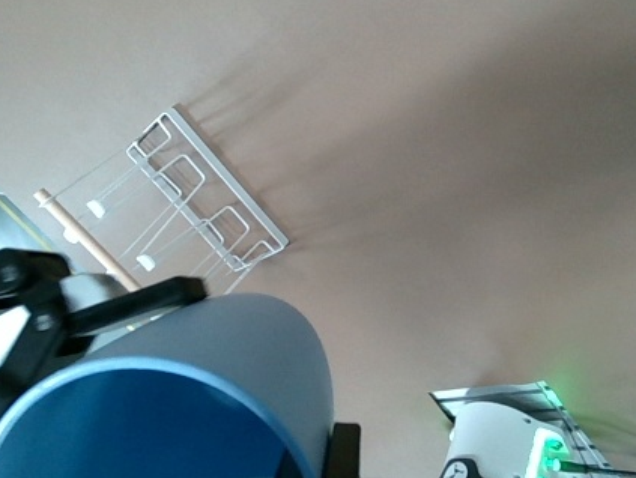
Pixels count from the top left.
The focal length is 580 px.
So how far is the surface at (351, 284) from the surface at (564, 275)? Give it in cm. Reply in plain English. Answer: Somewhere around 29 centimetres.
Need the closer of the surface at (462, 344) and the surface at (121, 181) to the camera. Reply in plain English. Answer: The closer one is the surface at (462, 344).
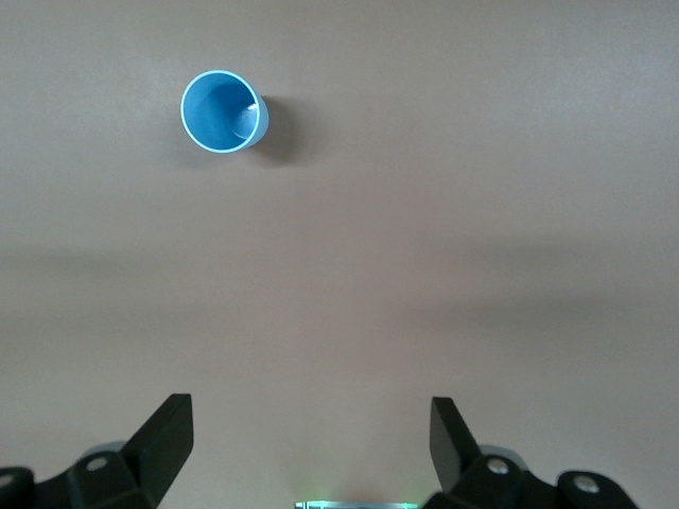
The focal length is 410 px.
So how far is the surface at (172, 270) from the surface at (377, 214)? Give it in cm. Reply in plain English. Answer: Somewhere around 29 centimetres.
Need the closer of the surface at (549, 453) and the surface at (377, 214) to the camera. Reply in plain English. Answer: The closer one is the surface at (377, 214).
